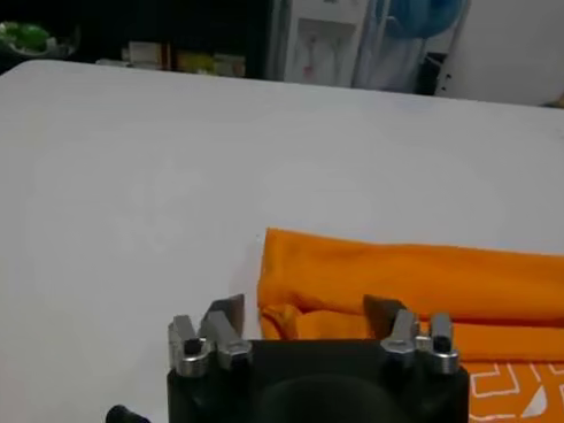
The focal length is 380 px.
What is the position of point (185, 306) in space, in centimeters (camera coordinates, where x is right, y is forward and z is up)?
(-5.8, 22.8, -5.7)

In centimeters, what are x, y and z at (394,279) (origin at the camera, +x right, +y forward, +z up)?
(8.1, 26.9, -4.9)

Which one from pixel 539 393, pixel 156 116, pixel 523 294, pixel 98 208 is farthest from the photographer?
pixel 156 116

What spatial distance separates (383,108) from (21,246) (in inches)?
19.99

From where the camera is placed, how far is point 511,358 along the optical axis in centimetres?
24.3

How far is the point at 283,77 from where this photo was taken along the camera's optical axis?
1603 millimetres

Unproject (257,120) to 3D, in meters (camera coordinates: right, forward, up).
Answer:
(-0.031, 0.487, 0.117)

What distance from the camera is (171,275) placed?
248mm

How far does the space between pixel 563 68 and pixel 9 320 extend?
104.92 inches

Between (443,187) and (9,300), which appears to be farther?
(443,187)

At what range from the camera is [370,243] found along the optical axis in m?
0.302

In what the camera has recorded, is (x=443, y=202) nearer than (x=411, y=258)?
No

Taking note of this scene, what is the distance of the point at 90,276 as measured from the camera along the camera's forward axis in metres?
0.239

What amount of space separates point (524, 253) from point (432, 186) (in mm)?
127

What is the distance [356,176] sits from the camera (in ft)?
1.288

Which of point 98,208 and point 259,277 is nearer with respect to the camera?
point 259,277

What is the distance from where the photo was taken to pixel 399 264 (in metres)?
0.277

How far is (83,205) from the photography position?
0.299m

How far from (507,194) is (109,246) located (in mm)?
390

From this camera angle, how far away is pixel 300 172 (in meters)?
0.385

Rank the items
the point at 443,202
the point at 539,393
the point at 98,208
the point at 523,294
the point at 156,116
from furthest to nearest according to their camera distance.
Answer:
the point at 156,116, the point at 443,202, the point at 98,208, the point at 523,294, the point at 539,393

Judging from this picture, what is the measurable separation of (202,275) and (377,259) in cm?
12.7

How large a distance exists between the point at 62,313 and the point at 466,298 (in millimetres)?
259
